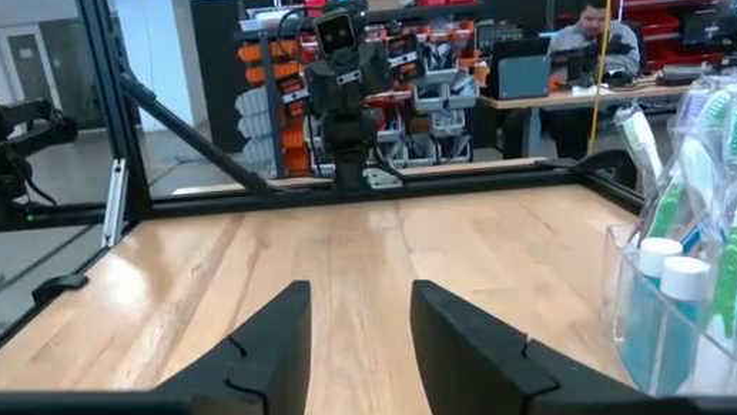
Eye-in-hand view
**sideways and vertical correction to aim the gripper at the toothbrush near (727,315)?**
21.7 centimetres right and 8.3 centimetres down.

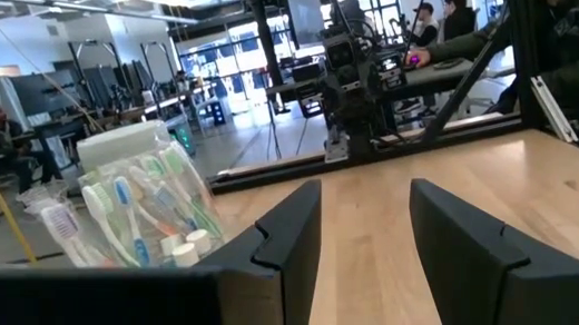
**sideways and vertical correction to aim the gripper at the toothbrush near (123,190)?**
21.3 centimetres left and 12.2 centimetres down.

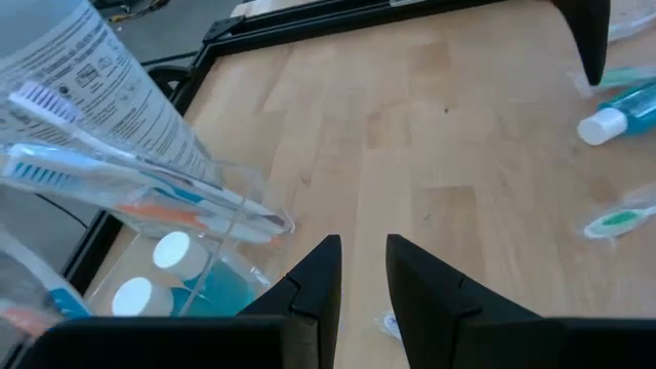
**sideways and vertical correction to aim the gripper at the blue-bristled toothbrush near (35,97)?**
17.3 centimetres left and 4.0 centimetres up.

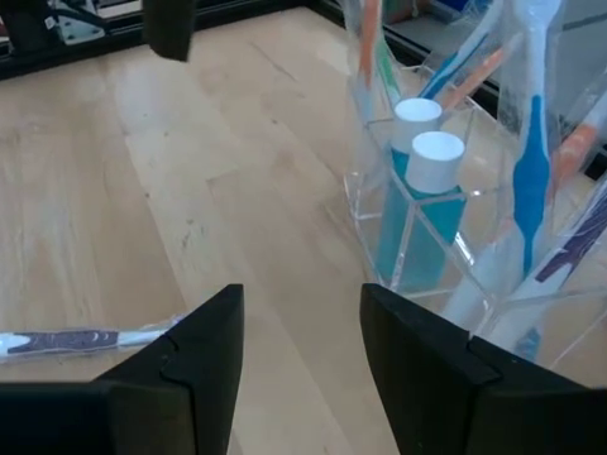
**sideways and vertical correction to aim the gripper at the toothbrush near (455,62)?**
8.6 centimetres right and 6.3 centimetres up.

